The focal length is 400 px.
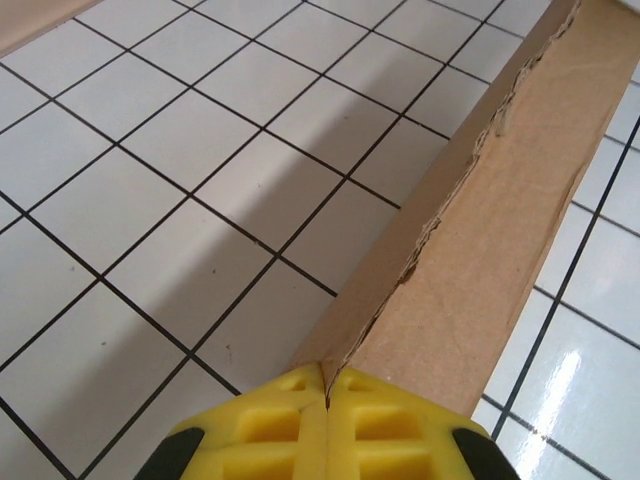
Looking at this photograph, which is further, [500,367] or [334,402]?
[500,367]

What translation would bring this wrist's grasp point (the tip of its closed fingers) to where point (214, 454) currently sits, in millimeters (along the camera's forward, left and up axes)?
(-36, 17, 3)

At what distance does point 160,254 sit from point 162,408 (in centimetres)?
11.9

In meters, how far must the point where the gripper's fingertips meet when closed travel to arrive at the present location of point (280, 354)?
0.199

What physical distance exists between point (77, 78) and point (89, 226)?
19.5 centimetres

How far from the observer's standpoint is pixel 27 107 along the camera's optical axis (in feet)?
1.307

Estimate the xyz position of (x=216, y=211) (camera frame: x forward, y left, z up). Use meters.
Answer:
(0.342, 0.088, 0.027)

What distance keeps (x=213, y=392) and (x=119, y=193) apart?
19.7 centimetres

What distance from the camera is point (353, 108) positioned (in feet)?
1.328

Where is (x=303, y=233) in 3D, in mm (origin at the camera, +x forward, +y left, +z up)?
(333, 12, 7)

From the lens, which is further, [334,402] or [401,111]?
[401,111]

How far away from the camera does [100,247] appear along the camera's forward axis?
12.75 inches

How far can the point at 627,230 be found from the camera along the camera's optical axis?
0.339 metres

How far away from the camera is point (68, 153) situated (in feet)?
1.217

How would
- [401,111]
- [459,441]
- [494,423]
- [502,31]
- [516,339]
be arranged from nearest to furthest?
[459,441], [494,423], [516,339], [401,111], [502,31]

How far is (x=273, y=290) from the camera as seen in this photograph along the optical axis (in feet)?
1.012

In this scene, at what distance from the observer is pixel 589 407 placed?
27.0 cm

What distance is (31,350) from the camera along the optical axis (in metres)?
0.283

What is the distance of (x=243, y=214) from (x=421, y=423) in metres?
0.292

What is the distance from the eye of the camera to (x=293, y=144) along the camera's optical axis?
1.248 ft

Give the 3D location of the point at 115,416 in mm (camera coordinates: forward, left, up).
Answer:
(263, 136, -117)

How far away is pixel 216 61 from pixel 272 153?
0.149 meters

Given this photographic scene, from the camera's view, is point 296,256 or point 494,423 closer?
point 494,423

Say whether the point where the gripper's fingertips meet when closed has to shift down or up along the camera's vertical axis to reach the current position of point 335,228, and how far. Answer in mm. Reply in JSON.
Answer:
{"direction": "up", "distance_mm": 46}

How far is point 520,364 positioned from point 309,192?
0.704ft

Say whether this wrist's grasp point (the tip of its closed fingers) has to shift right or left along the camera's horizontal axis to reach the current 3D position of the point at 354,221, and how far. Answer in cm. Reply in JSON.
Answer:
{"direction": "right", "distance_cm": 3.0}

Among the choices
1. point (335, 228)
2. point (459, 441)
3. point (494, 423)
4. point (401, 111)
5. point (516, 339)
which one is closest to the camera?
point (459, 441)
